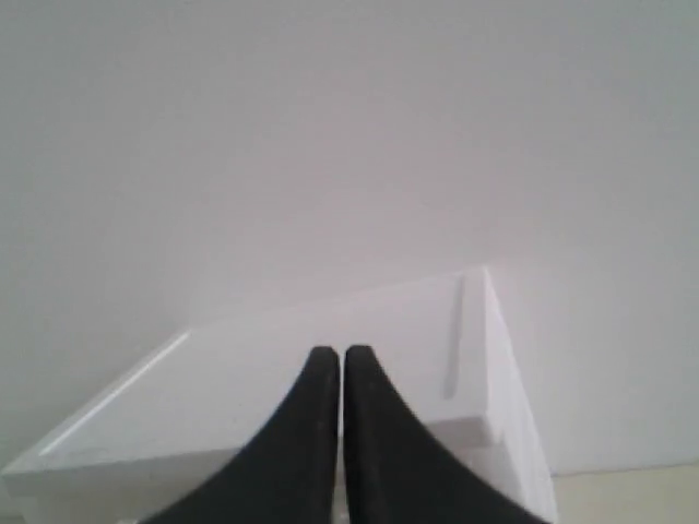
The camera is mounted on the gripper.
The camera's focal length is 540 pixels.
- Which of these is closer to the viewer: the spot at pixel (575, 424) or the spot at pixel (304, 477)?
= spot at pixel (304, 477)
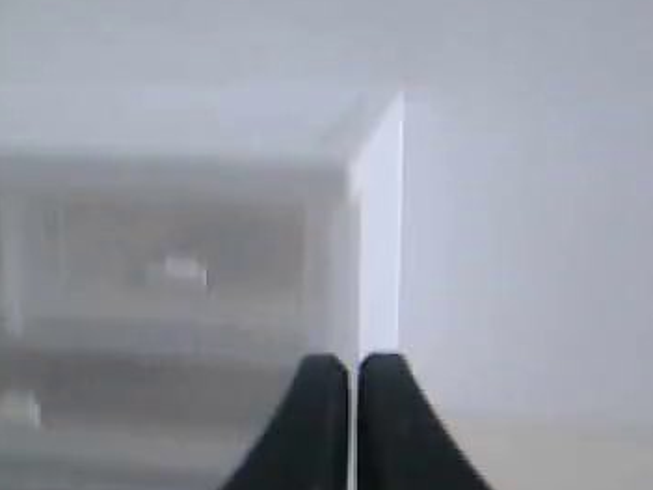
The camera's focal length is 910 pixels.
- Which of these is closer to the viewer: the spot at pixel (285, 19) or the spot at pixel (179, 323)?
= spot at pixel (179, 323)
